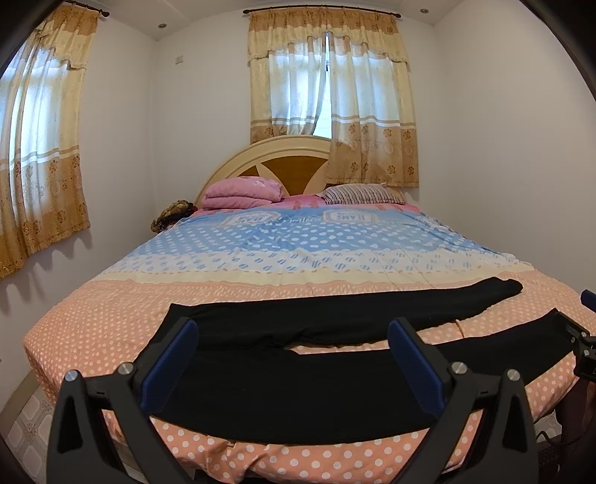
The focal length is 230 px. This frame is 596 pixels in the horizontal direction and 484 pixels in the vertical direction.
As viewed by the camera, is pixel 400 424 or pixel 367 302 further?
pixel 367 302

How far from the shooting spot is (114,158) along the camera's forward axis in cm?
144.0

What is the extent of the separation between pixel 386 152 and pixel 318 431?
7.010 ft

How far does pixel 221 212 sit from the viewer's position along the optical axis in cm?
152.1

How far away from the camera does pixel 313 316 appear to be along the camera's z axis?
1.289 feet

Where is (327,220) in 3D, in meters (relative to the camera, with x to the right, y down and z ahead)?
(0.176, -0.180, 1.128)

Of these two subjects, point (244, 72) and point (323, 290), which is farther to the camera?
point (244, 72)

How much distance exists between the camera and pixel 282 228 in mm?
1037

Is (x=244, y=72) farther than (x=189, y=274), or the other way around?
(x=244, y=72)

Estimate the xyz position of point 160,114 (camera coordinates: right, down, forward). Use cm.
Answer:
(-145.6, -156.9, 184.7)

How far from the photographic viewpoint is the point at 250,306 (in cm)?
43.4

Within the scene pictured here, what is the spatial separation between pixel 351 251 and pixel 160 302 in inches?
23.30

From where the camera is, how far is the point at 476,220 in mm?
1695

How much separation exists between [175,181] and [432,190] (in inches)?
105.32

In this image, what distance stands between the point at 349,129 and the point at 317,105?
368mm

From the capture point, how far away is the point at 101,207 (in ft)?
4.46

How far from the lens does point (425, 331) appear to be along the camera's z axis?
0.33 metres

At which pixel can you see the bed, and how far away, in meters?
(112, 320), 0.396 meters
